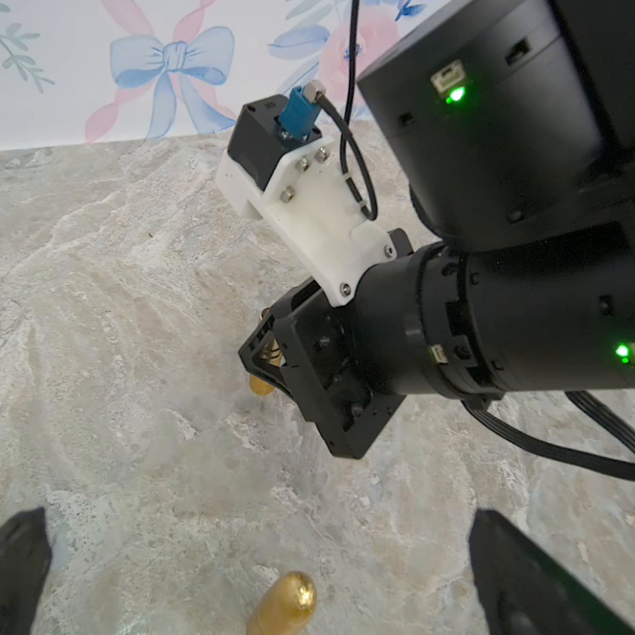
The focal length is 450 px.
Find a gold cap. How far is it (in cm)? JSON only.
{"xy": [284, 612], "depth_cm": 17.9}
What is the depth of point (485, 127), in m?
0.117
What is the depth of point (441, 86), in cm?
11.6
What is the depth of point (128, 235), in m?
0.399
